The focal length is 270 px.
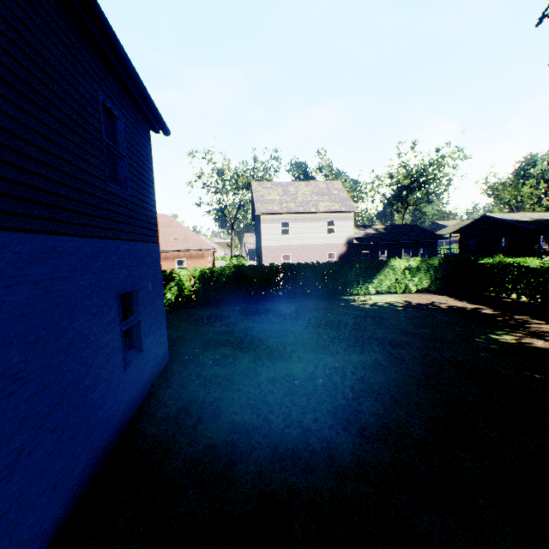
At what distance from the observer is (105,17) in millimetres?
4180

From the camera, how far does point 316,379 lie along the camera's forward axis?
671cm

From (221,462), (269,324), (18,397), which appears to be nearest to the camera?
(18,397)

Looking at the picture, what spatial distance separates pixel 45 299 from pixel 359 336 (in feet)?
29.0

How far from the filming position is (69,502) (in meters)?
3.45

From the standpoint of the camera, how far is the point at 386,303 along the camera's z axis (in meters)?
15.0

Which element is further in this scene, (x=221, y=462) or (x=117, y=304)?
(x=117, y=304)

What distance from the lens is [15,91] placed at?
293 cm

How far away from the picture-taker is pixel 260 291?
17.0 meters

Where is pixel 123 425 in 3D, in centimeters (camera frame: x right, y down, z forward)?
(-279, 280, 508)

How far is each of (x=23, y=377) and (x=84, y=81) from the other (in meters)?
4.39

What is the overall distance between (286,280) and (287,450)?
1294cm

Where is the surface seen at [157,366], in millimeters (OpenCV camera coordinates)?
(-3081, 2426, 7223)

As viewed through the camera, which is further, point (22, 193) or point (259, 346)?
point (259, 346)

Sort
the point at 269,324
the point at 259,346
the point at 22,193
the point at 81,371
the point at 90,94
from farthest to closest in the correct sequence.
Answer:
the point at 269,324 > the point at 259,346 > the point at 90,94 > the point at 81,371 > the point at 22,193

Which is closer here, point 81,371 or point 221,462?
point 81,371

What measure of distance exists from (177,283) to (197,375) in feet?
31.7

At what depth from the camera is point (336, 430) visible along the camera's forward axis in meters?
4.84

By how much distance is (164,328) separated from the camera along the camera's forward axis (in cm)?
805

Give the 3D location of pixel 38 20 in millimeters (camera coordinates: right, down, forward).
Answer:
(-2874, -3093, 3338)

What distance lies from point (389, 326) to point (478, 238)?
38970 mm

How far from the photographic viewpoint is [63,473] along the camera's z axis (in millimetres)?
3354

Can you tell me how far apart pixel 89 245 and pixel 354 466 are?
5184mm
